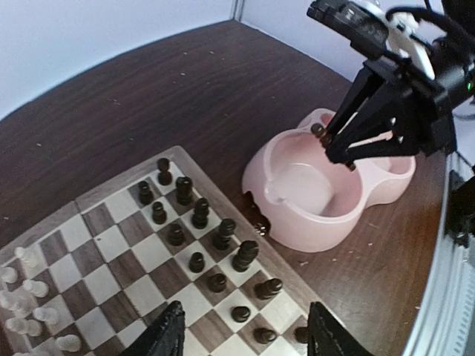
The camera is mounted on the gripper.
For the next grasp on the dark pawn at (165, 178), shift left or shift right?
Left.
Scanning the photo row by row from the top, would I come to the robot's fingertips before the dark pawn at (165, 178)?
No.
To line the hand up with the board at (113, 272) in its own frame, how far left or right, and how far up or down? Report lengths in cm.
12.4 cm to the left, then 7.0 cm down.
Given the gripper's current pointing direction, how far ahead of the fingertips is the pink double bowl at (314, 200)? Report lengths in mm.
220 mm.
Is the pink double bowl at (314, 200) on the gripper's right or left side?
Right.
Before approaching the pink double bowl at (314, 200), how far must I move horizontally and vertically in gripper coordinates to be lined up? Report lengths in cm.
8.9 cm to the right, then 6.3 cm down.
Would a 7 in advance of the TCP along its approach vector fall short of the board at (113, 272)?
No.
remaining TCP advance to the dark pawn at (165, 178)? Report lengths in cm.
17.6 cm.
